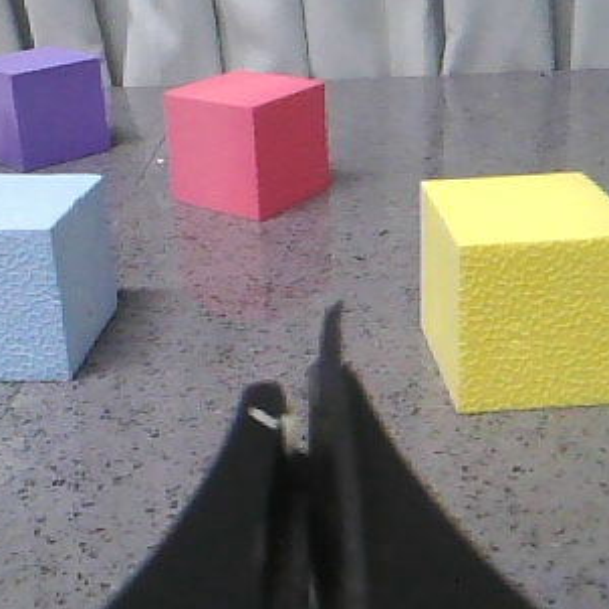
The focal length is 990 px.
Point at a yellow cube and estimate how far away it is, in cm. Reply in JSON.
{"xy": [533, 287], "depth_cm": 30.9}
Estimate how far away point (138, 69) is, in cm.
79.8
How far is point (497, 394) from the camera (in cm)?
32.1
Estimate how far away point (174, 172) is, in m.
0.525
